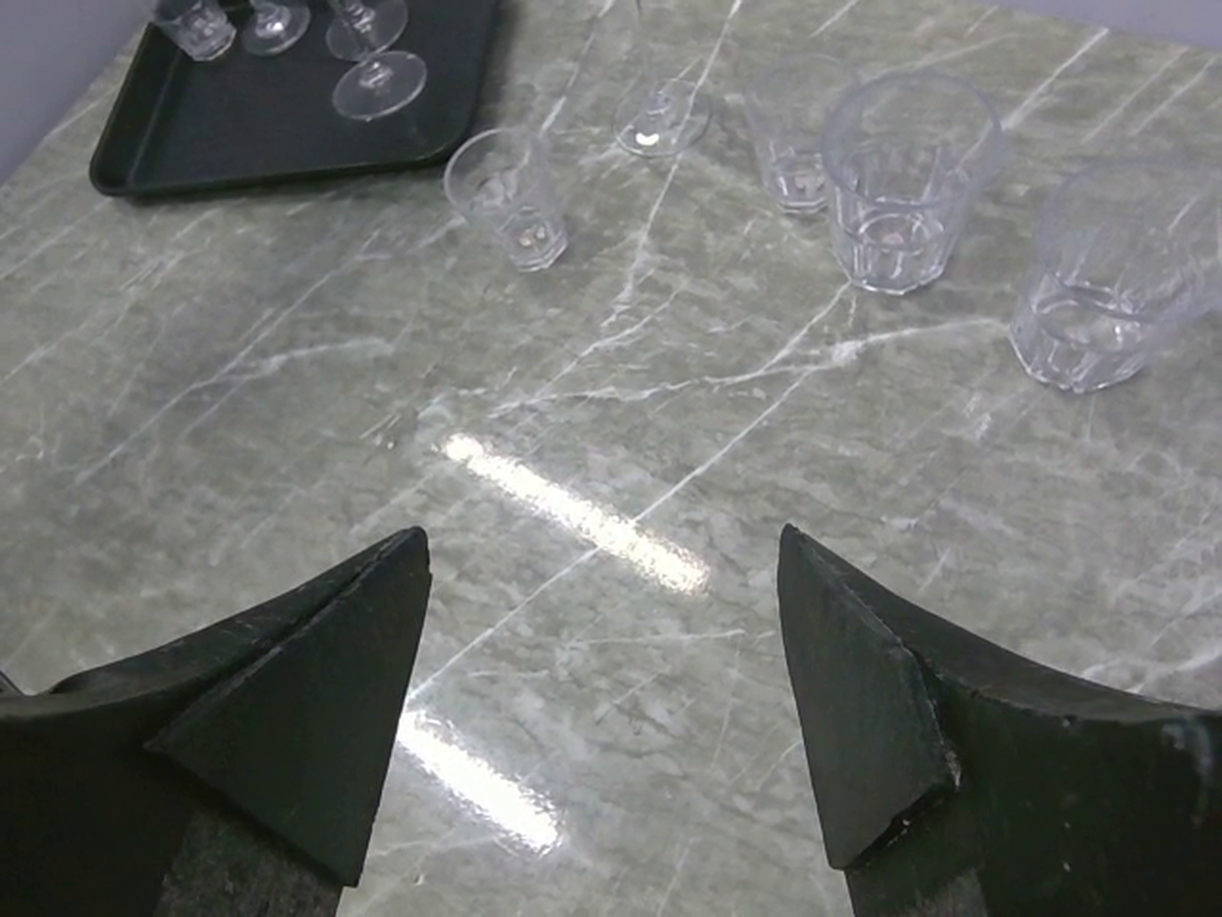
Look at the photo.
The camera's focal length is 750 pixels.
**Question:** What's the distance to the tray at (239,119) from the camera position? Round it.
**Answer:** Looks like 62 cm.

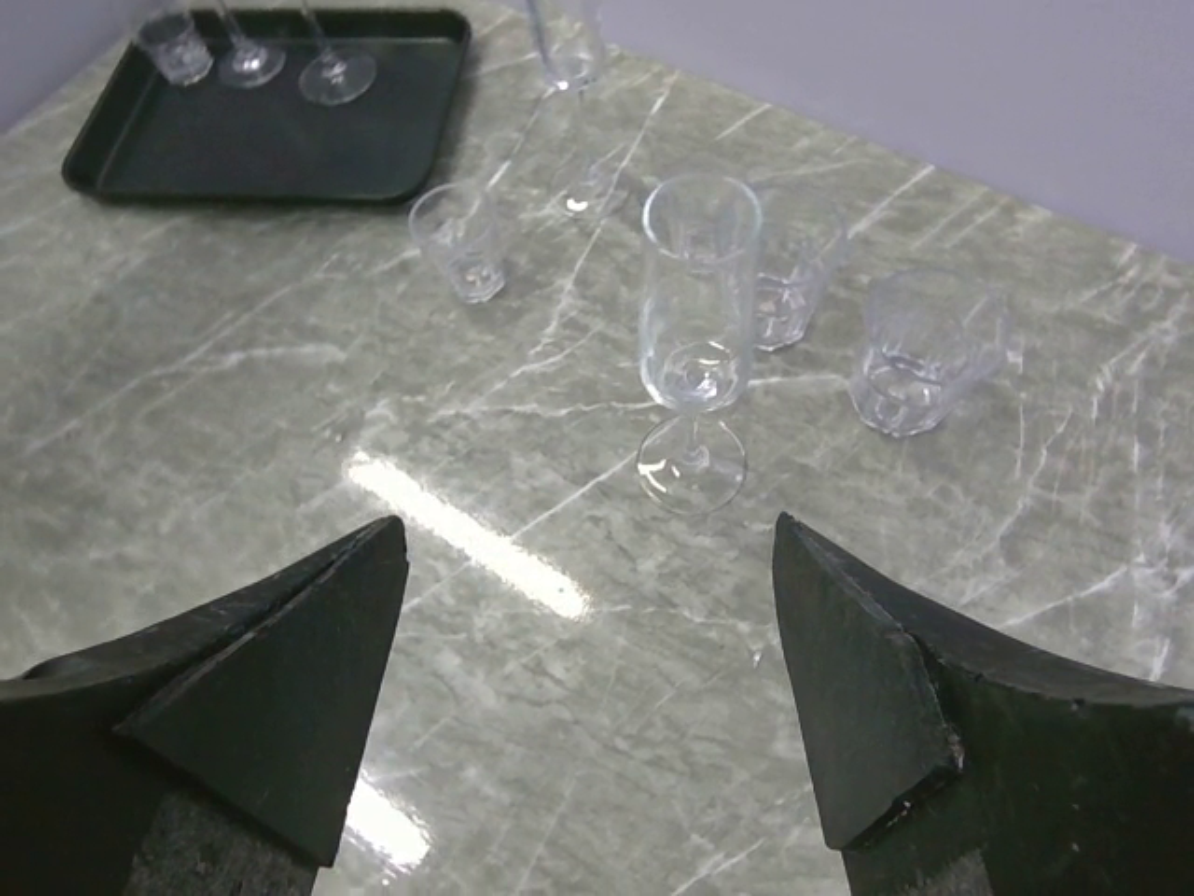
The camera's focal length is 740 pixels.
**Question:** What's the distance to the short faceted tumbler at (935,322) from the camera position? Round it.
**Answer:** Looks like 54 cm.

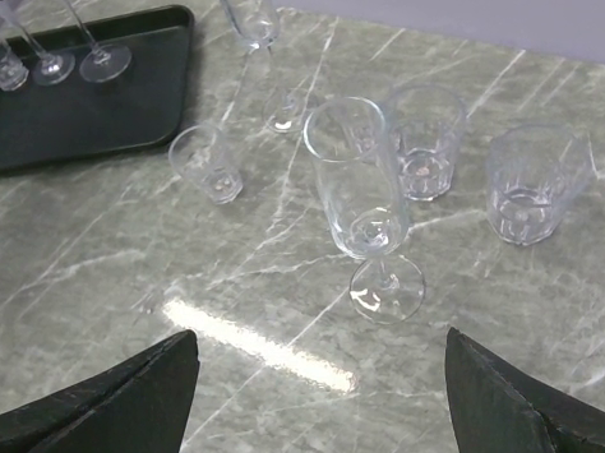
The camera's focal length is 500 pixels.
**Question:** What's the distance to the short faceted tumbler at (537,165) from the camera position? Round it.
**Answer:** Looks like 51 cm.

